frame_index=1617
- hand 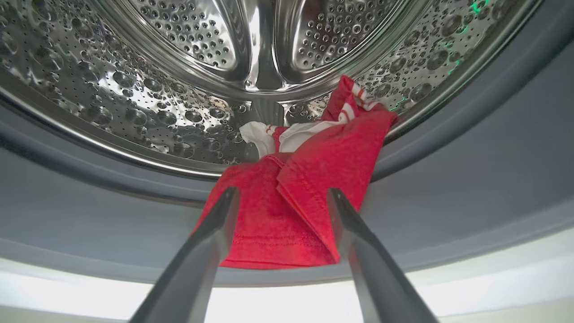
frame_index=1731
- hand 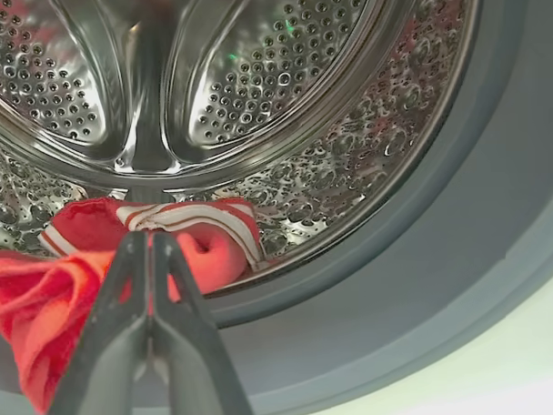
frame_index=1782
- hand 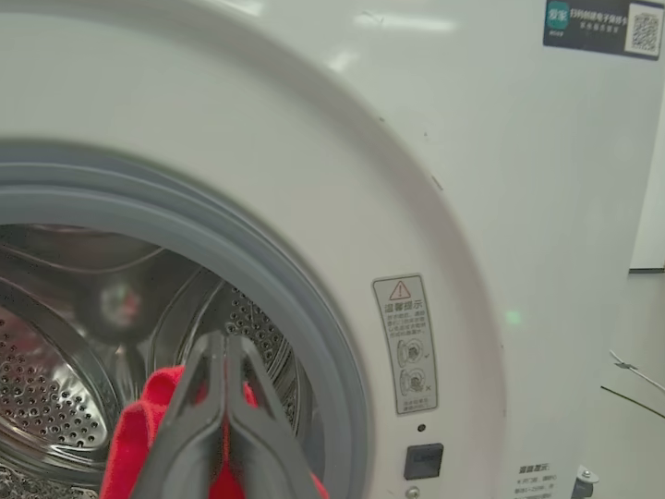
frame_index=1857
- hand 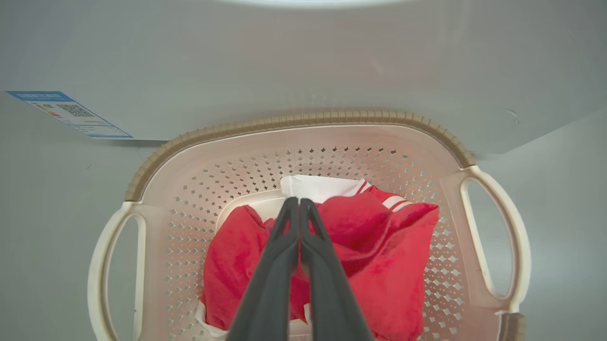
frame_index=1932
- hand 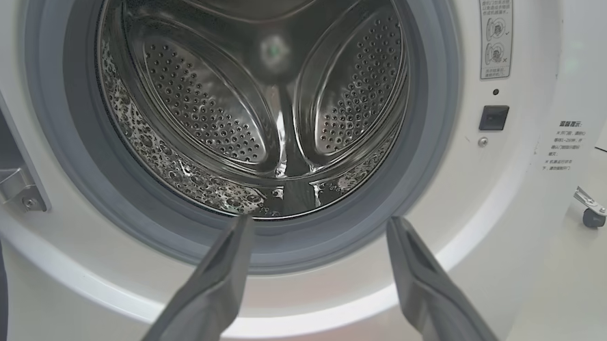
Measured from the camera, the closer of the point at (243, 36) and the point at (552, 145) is the point at (552, 145).
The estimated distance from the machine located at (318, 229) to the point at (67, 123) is 22.1 cm.
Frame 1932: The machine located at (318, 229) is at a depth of 31.4 cm.
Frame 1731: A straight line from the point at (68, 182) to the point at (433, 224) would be 38.5 cm long.
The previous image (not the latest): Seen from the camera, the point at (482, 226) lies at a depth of 37.1 cm.
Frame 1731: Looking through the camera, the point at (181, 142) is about 50.6 cm away.
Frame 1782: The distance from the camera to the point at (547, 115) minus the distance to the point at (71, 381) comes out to -27.7 cm.
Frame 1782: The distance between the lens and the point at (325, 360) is 21.8 cm.
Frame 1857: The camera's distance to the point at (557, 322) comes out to 36.3 cm.
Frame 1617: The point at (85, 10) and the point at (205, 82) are 17.5 cm apart.
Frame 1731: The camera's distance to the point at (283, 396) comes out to 20.8 cm.
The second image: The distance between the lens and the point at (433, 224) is 19.1 cm.
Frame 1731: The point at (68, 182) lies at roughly 45.1 cm from the camera.
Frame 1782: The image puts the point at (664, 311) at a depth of 255.7 cm.
